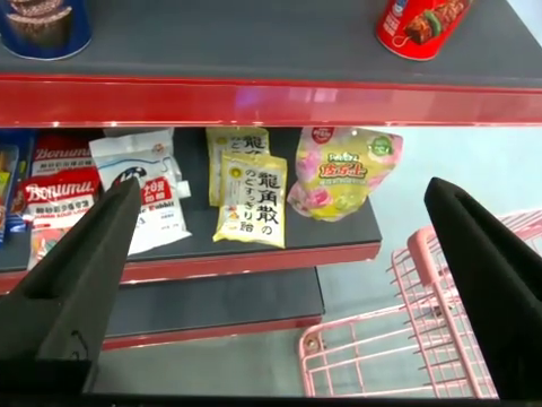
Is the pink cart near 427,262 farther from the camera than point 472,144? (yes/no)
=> No.
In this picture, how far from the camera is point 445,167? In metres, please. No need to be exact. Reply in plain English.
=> The distance between the lens and point 445,167 is 1.56m.
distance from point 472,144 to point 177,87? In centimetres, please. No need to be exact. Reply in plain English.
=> The vector from point 472,144 to point 177,87 has a length of 165cm.
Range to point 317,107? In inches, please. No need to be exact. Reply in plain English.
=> The range from the camera to point 317,107 is 14in.
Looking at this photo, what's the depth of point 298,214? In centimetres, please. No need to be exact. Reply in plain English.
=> Point 298,214 has a depth from the camera of 73cm.
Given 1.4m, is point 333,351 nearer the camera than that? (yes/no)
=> Yes.
